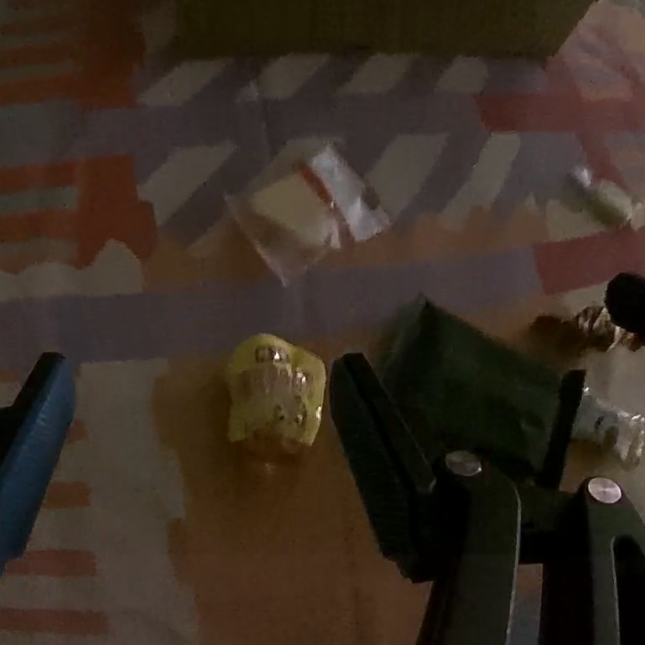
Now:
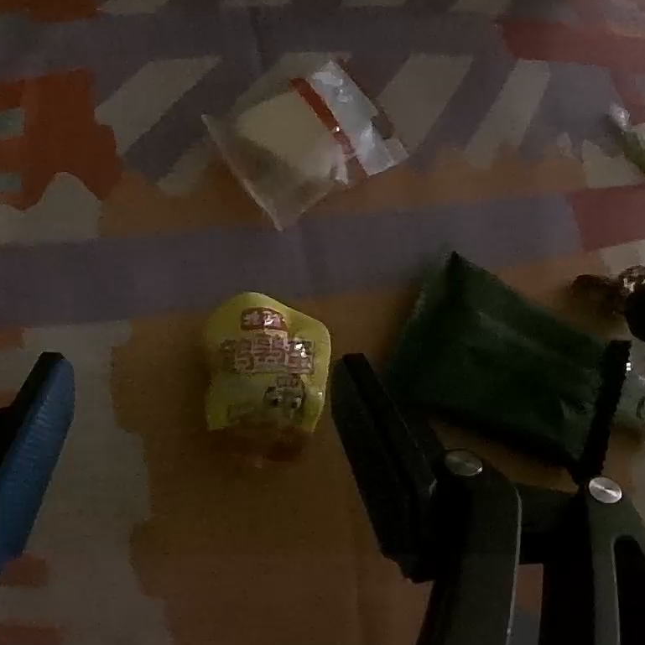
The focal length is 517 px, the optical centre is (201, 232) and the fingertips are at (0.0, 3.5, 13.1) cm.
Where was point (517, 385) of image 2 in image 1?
[484, 409]
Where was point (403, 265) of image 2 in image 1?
[383, 313]
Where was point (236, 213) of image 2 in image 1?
[251, 272]
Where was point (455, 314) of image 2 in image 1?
[429, 351]
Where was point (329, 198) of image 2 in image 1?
[325, 259]
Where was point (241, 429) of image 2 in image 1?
[255, 441]
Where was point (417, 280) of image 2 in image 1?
[395, 326]
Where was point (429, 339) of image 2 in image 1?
[406, 372]
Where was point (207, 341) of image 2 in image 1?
[228, 373]
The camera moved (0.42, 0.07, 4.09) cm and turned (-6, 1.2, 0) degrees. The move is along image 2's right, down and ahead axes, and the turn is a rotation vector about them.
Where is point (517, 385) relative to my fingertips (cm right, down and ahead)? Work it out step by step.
Match in image 1: (484, 409)
Lens distortion: too large to triangulate
Estimated depth ~ 13.5 cm
Right of the camera ~ 9.9 cm
Down from the camera ~ 4.8 cm
From the fingertips = (right, down, depth) - fingertips = (9.9, 4.8, 13.5) - (0.0, 3.5, 13.1) = (9.9, 1.3, 0.4) cm
Between the fingers? no
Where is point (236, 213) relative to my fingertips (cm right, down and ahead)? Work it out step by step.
Match in image 1: (251, 272)
Lens distortion: small
Corrected for the turn = (251, 272) rotated by (6, -1.2, 0) degrees = (240, 218)
Shift in y = 218 - 213 = 5 px, too small to triangulate
Estimated depth ~ 15.8 cm
Right of the camera = (x - centre x) * depth / focal length = (236 - 201) * 15.8 / 517 = 1.1 cm
Down from the camera = (y - centre y) * depth / focal length = (213 - 232) * 15.8 / 517 = -0.6 cm
From the fingertips = (right, down, depth) - fingertips = (1.1, -0.6, 15.8) - (0.0, 3.5, 13.1) = (1.1, -4.1, 2.7) cm
Between the fingers? no
